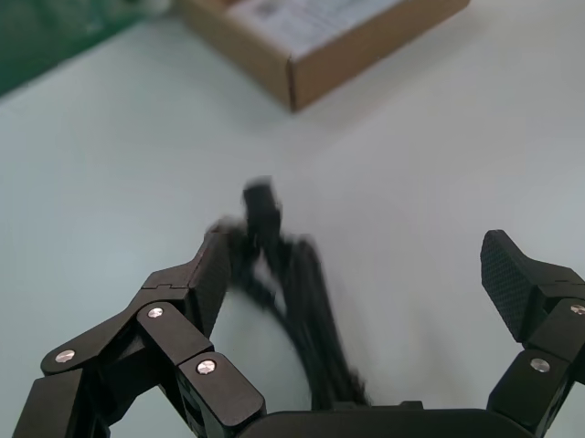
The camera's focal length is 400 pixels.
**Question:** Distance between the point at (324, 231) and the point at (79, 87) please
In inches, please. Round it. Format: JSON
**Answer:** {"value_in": 12}

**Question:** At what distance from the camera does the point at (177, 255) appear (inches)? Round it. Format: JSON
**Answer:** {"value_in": 12}

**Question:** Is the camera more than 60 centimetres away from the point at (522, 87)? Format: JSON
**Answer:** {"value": false}

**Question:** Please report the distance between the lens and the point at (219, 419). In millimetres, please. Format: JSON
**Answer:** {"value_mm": 75}

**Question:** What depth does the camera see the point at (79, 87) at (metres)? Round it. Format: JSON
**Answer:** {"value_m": 0.43}

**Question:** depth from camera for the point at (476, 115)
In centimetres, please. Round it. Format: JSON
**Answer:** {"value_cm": 33}

